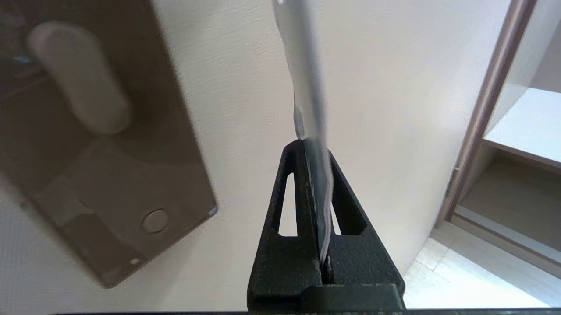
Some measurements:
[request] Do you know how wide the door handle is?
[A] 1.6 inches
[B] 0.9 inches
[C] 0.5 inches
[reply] [B]
